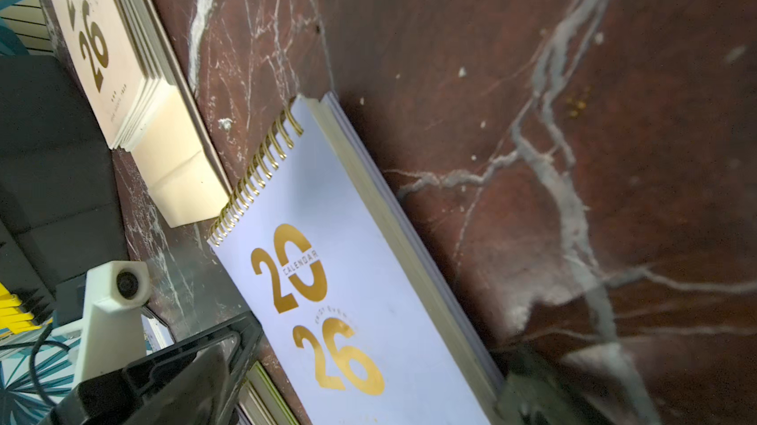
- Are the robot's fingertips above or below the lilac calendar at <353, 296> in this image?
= below
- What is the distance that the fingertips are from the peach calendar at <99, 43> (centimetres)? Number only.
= 24.6
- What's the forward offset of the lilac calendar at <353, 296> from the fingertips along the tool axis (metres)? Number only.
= 0.023
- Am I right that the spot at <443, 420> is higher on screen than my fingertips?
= no
